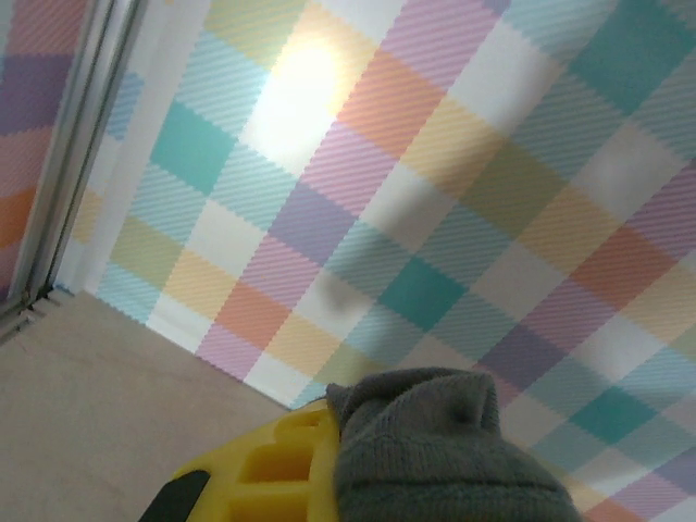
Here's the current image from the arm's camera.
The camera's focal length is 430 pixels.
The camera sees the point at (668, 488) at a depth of 67.7 centimetres.
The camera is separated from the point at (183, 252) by 59.4 centimetres.
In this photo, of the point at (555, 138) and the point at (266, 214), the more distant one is the point at (266, 214).
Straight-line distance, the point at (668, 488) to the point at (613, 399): 21.6 centimetres.
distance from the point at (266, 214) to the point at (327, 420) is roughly 49.1 centimetres
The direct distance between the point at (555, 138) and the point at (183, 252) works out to 49.0 centimetres.
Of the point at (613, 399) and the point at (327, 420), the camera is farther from the point at (613, 399).
